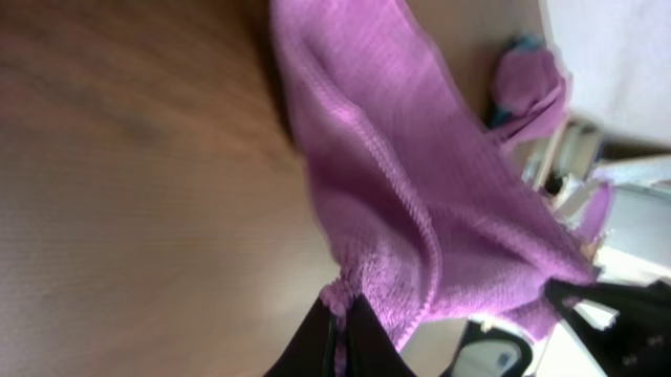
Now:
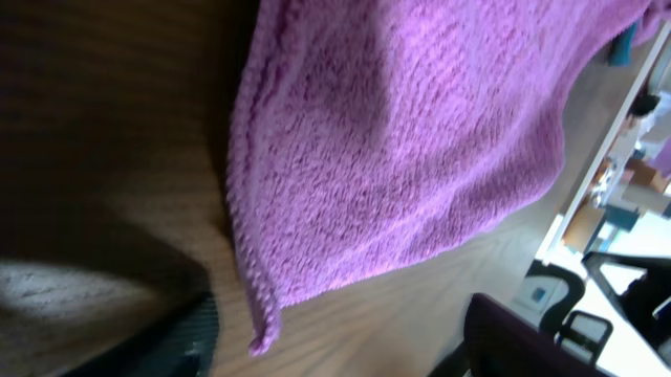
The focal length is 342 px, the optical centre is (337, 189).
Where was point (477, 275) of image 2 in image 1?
hidden
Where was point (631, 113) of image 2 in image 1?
[545, 193]
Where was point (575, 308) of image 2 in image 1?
[526, 373]
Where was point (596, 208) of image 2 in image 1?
hidden
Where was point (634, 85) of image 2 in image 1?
[540, 171]
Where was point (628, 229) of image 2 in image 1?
hidden
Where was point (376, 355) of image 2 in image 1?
out of view
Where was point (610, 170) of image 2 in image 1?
hidden
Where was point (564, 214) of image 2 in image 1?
hidden
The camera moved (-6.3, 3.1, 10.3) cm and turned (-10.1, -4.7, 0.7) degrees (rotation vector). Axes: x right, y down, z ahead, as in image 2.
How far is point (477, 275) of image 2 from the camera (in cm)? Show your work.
Match in image 1: hidden, so can't triangulate
Estimated depth: about 40.0 cm
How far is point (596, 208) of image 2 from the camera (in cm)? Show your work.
Match in image 1: hidden, so can't triangulate
Estimated depth: about 111.9 cm
